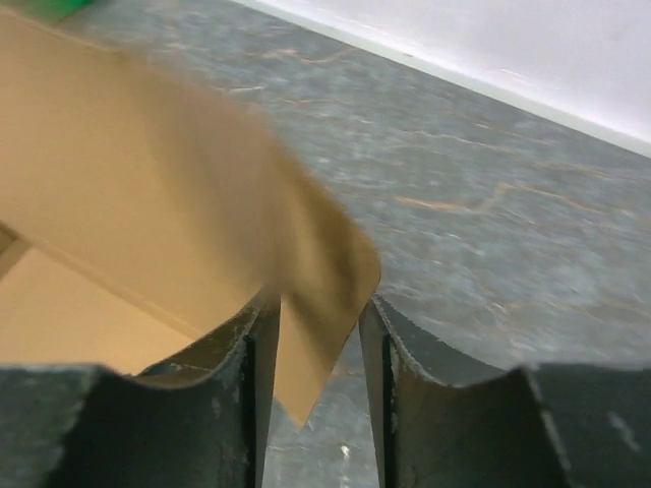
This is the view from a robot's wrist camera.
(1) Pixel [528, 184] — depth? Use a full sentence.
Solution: Relative to the camera, pixel [528, 184] sits at a depth of 14.9 inches.
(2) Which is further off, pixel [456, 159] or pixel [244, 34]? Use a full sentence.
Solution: Comparing pixel [456, 159] with pixel [244, 34], the object at greater depth is pixel [244, 34].
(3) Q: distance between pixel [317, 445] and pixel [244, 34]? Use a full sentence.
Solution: distance from pixel [317, 445] to pixel [244, 34] is roughly 17.8 inches
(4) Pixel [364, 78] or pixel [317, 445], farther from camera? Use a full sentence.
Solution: Depth comparison of pixel [364, 78] and pixel [317, 445]: the farther is pixel [364, 78].
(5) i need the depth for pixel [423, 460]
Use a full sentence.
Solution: Pixel [423, 460] appears at a camera distance of 2.4 inches.
